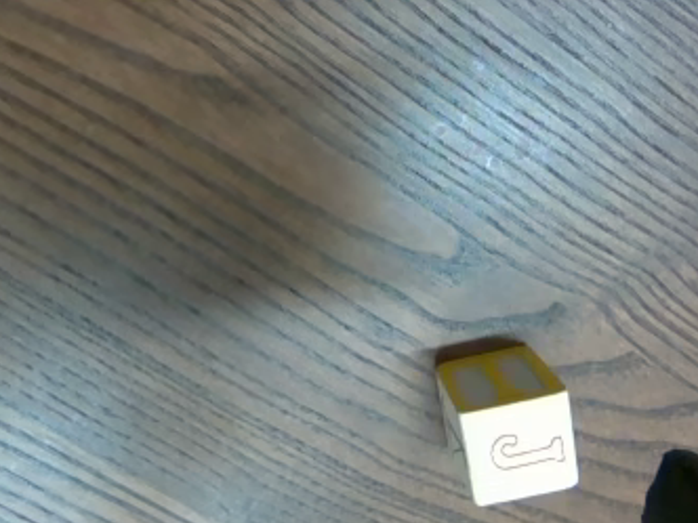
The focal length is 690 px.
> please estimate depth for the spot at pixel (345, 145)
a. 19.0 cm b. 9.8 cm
a
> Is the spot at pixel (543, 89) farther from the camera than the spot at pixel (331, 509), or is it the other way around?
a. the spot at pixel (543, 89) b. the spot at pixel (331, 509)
b
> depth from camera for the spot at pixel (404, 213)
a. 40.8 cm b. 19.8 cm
b
